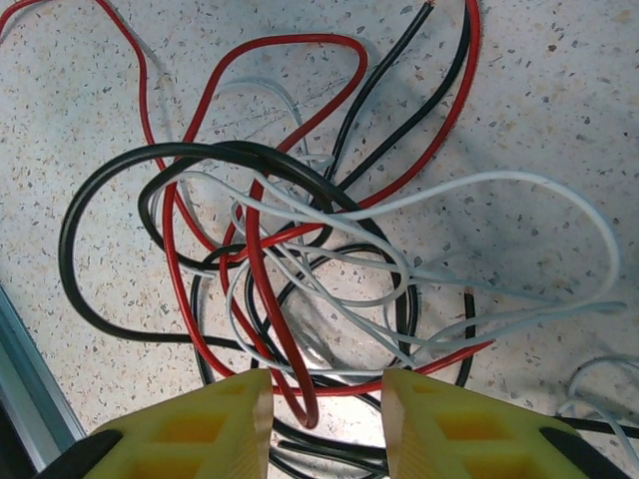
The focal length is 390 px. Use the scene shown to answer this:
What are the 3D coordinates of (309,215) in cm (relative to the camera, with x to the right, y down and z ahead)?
(-0.3, -0.7, 9.0)

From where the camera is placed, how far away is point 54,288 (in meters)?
0.22

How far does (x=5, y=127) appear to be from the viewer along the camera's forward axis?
23.5cm

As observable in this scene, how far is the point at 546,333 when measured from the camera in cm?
13.0

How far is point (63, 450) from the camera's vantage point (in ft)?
0.71

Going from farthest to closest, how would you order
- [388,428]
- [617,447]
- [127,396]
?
[127,396] > [617,447] > [388,428]

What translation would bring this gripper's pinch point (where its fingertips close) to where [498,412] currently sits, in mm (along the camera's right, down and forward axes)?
(30, -5, -25)

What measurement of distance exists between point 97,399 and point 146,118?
0.15 metres

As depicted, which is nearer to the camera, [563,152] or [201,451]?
[201,451]

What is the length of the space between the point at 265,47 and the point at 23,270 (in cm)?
19.0

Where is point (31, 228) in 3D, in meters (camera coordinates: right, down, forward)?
(-0.169, -0.009, 0.225)

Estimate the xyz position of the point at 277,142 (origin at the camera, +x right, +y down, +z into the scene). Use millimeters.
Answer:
(-19, -44, 168)

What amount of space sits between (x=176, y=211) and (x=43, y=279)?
102mm

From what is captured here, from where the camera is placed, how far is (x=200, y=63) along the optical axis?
18.3 cm

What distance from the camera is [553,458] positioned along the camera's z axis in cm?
5.6

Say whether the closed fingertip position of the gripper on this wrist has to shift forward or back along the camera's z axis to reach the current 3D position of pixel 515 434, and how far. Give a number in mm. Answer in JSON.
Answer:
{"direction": "back", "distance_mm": 31}

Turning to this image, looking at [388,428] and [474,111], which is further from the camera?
[474,111]

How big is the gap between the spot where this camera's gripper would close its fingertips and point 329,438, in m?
0.08

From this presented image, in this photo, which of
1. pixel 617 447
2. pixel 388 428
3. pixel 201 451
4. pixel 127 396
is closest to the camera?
pixel 201 451

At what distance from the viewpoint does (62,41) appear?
0.22m

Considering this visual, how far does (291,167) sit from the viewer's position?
9.6 centimetres

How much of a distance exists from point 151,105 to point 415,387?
0.602ft

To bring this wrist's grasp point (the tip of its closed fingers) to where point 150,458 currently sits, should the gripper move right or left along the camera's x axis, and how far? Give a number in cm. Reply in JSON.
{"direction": "left", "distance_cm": 2.7}

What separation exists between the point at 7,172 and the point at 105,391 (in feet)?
0.48

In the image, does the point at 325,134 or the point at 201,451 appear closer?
the point at 201,451

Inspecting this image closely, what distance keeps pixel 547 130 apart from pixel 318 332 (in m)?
0.11

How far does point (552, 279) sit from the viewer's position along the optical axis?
5.11 inches
